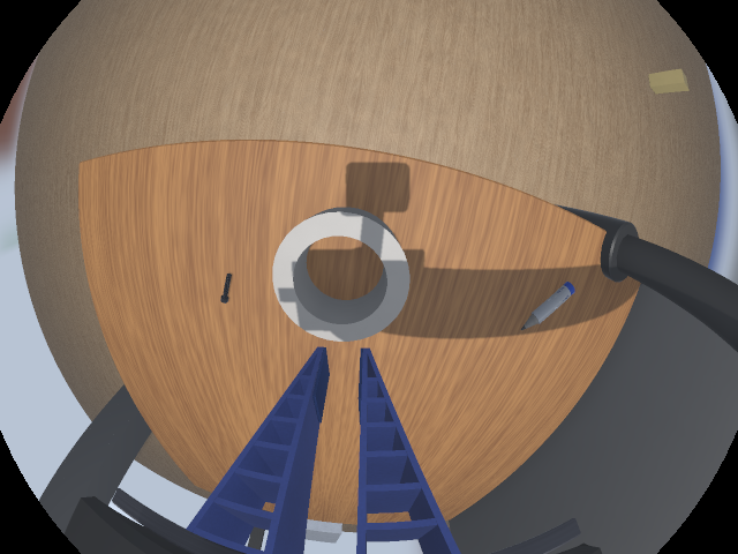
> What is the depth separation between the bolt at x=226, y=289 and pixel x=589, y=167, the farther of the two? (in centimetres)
51.0 cm
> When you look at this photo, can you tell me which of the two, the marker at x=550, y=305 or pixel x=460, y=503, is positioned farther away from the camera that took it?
Pixel x=460, y=503
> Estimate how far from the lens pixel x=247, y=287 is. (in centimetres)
24.9 cm
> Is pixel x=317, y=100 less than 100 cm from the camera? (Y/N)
Y
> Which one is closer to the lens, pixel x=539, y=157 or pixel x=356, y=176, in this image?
Pixel x=356, y=176
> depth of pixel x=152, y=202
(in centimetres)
21.0 cm
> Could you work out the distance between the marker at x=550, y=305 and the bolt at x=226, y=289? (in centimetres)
37.6 cm
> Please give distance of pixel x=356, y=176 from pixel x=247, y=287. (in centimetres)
16.4 cm
